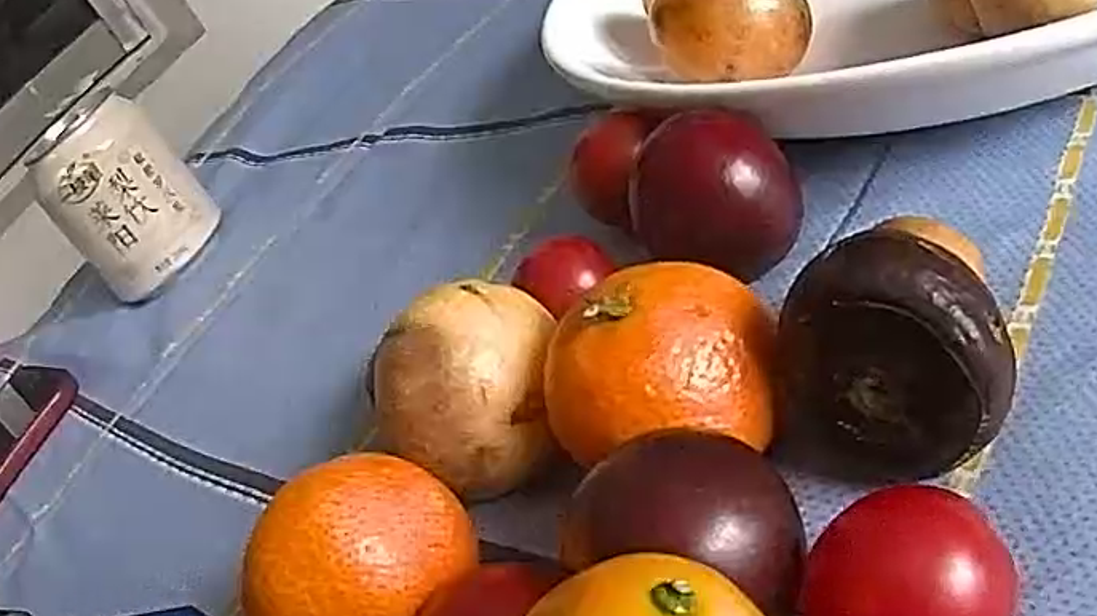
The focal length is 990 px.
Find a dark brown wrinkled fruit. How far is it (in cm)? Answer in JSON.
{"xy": [899, 369], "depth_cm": 15.4}
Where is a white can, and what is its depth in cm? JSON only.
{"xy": [101, 168], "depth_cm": 36.8}
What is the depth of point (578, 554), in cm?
15.1
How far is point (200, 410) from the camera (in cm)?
31.6
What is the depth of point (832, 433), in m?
0.170
